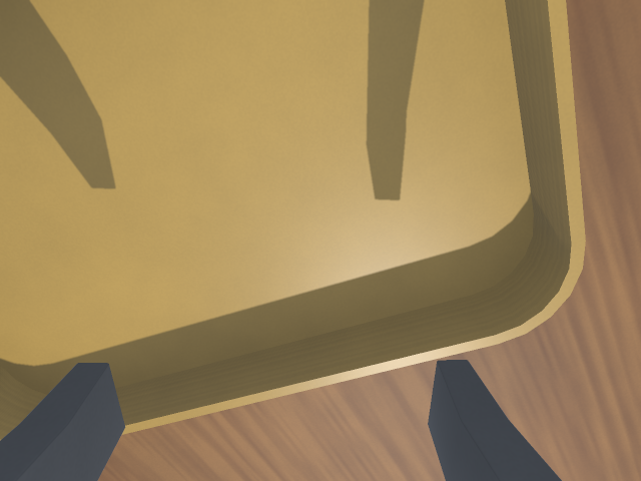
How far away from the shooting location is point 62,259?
0.458 feet

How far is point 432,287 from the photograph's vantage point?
5.53 inches

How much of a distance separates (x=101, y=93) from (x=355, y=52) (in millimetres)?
73

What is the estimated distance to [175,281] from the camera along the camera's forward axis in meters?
0.14

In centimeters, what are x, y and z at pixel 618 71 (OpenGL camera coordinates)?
(8.3, 4.7, -11.4)

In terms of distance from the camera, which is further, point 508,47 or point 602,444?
point 602,444

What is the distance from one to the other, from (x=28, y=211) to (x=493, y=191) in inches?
5.85

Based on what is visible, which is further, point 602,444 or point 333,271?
point 602,444

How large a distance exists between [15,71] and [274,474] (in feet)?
0.60

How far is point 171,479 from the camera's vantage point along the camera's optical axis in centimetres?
19.1

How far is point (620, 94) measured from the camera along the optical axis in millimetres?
116

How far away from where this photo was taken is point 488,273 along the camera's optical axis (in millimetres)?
138

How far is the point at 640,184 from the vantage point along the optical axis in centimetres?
12.7

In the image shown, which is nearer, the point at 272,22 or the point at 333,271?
the point at 272,22

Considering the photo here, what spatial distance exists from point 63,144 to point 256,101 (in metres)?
0.06

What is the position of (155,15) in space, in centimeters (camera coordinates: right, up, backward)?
(-4.4, 6.0, -10.8)

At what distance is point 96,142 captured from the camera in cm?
12.3
